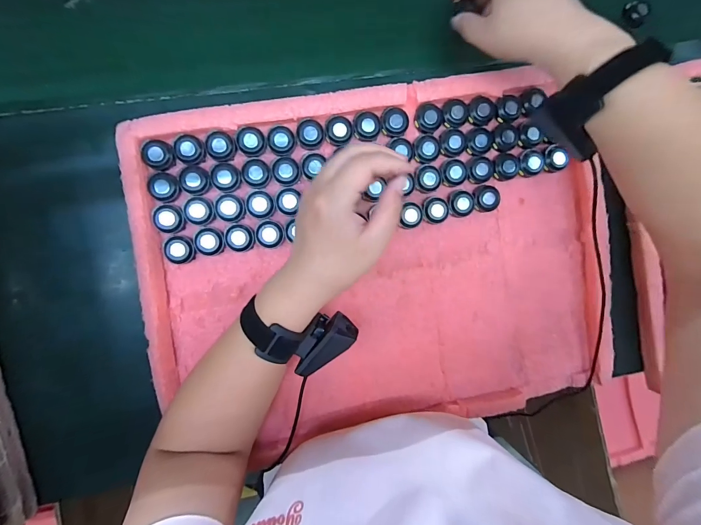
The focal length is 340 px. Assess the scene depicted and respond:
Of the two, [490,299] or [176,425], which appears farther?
[490,299]

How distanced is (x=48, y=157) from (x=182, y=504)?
1.340 ft

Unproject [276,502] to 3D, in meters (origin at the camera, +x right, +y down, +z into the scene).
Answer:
(-0.059, 0.191, 0.266)

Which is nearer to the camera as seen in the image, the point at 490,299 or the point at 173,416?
the point at 173,416

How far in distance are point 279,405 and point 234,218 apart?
0.209 metres

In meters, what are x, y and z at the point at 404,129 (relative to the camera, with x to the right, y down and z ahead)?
(0.058, -0.143, 0.360)

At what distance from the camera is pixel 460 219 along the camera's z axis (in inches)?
15.15

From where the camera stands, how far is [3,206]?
0.363 metres

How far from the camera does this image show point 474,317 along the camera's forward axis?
0.396m

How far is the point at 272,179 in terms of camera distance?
0.350m

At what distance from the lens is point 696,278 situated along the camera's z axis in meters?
0.241

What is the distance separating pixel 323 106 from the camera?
0.345 metres

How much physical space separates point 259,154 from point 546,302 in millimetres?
372

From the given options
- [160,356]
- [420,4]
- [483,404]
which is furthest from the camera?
[420,4]

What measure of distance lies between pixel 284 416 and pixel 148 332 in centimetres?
16.8

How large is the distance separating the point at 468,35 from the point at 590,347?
382 mm

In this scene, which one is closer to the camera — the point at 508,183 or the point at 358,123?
the point at 358,123

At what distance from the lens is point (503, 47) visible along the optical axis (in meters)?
0.303

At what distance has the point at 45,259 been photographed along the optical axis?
389 mm

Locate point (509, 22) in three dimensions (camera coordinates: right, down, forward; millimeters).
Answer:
(139, -209, 292)

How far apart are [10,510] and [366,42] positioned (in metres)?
0.679

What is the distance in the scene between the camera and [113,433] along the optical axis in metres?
0.440

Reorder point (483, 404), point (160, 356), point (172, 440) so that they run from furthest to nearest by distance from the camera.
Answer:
point (483, 404) > point (160, 356) > point (172, 440)
